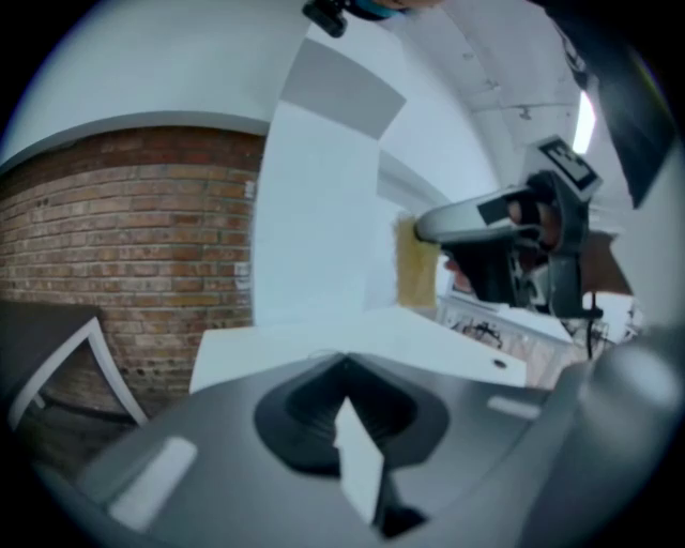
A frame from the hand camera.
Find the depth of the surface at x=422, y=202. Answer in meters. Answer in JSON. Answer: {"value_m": 1.058}
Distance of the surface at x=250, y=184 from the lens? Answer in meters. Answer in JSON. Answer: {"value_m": 0.513}
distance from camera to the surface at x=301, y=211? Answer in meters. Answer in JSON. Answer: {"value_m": 0.458}
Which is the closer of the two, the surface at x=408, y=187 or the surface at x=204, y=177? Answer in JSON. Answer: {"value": "surface at x=204, y=177"}
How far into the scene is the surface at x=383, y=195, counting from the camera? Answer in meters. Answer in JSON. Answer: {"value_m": 0.849}
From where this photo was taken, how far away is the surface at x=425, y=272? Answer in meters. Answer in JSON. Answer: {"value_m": 0.134}
